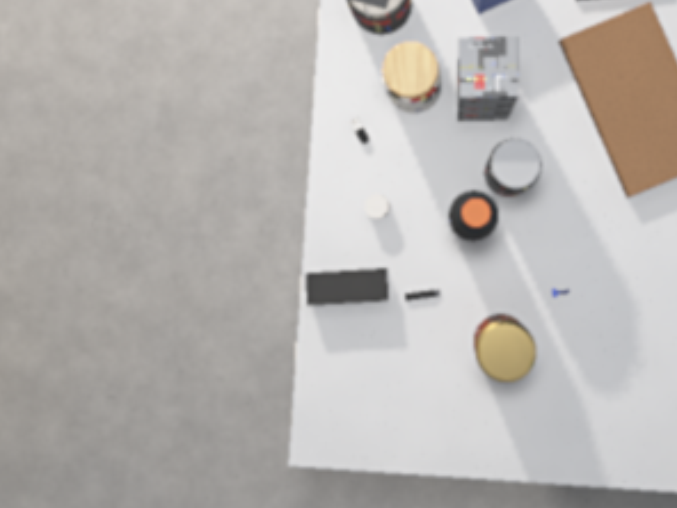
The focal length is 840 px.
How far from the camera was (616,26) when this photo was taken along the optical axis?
3.531ft

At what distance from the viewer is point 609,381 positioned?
1.106m

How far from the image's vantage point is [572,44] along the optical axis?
108.4cm

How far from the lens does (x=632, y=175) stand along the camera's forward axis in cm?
107.6

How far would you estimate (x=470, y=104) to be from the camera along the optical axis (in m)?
0.989

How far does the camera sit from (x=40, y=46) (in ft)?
6.535
